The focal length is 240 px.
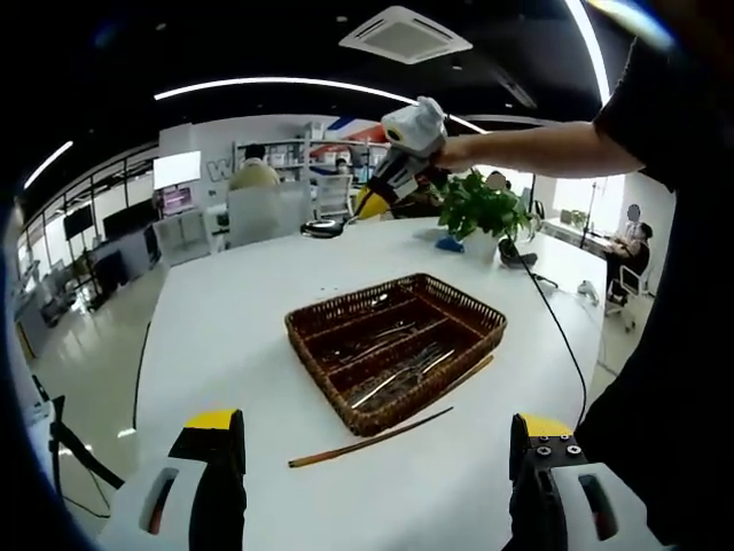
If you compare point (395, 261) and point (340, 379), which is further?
point (395, 261)

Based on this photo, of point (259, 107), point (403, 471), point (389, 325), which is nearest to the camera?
point (403, 471)

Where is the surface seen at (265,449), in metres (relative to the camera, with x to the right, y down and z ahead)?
(-0.143, 0.188, 0.232)

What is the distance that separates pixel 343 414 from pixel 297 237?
922 mm

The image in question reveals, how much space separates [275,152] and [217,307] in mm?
4606

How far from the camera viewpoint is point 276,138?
3634 millimetres

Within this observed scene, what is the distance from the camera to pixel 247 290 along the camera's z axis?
574 millimetres

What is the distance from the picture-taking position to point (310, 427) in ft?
0.895

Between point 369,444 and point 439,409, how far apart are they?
111mm

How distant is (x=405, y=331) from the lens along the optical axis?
448 millimetres

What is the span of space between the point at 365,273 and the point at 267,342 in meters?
0.361

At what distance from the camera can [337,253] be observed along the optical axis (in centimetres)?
84.0

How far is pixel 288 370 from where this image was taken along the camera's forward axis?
357 millimetres

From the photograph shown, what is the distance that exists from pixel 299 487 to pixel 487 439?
0.243m

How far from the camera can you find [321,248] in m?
0.879

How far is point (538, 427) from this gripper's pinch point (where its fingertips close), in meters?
0.085

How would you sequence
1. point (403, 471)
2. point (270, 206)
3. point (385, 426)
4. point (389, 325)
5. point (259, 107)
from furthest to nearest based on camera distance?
point (259, 107)
point (270, 206)
point (389, 325)
point (385, 426)
point (403, 471)

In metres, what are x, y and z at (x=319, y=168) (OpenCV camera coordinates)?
(-1.233, -2.606, 4.254)

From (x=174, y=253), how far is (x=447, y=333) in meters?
1.983

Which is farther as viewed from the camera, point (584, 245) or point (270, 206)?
point (584, 245)

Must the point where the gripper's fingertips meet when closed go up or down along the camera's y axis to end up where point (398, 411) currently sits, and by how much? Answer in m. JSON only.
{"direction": "down", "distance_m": 0.091}

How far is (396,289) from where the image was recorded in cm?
53.9

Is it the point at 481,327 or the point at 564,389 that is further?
the point at 481,327

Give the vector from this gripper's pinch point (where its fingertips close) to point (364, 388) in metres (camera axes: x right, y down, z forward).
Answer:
(-0.021, 0.080, 0.208)

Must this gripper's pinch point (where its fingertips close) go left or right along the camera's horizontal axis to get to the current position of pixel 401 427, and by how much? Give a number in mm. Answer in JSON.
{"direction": "right", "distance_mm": 30}

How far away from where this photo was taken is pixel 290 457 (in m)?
0.230

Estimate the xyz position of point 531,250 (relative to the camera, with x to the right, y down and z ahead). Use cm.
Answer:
(78.8, -24.6, 107.2)
